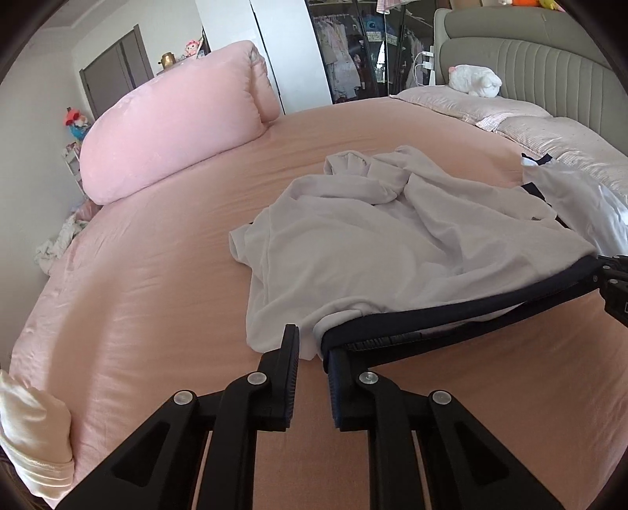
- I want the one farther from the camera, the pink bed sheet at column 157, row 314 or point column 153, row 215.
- point column 153, row 215
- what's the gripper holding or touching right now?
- the dark edge of a pale garment
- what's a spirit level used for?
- it's used to check whether a surface is perfectly horizontal or vertical.
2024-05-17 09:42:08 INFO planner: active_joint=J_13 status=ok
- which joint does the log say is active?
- J_13
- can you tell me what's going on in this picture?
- a black two-fingered gripper is at the dark edge of a pale piece of clothing lying on a pink bed, with a rolled pink bundle and a padded headboard further back.
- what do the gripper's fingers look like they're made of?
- they look like black plastic or metal, with silvery pins at the joints.
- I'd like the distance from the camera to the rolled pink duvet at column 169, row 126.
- approx. 584 mm
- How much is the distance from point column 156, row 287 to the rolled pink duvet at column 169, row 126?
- approx. 626 mm
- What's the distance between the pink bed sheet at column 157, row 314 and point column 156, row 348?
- approx. 49 mm
